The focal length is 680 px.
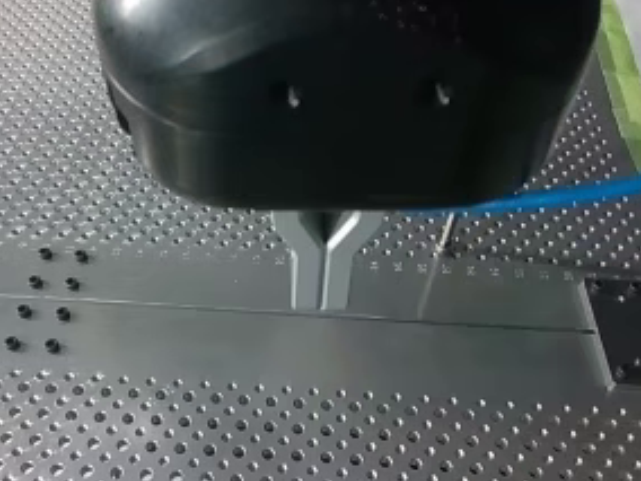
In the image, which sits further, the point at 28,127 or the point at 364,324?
the point at 28,127

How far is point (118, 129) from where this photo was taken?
2.220 feet

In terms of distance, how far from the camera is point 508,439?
1.590ft

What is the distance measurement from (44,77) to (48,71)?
13 millimetres

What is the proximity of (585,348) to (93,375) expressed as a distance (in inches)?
14.65

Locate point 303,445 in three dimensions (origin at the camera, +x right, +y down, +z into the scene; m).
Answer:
(-0.012, 0.141, 0.467)

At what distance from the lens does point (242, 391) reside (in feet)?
1.610

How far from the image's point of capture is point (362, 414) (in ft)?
1.599

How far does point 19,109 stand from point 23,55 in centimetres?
9.7

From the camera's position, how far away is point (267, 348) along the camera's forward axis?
0.518 m

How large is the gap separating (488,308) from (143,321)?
27.5cm

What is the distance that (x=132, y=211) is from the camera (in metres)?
0.603

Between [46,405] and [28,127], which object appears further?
[28,127]

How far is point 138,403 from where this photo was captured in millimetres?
477

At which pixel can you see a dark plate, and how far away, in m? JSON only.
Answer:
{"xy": [628, 326], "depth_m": 0.555}

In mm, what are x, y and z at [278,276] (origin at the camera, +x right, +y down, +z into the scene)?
(-34, 30, 565)

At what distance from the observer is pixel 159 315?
53.0 cm

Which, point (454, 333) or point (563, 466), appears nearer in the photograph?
point (563, 466)
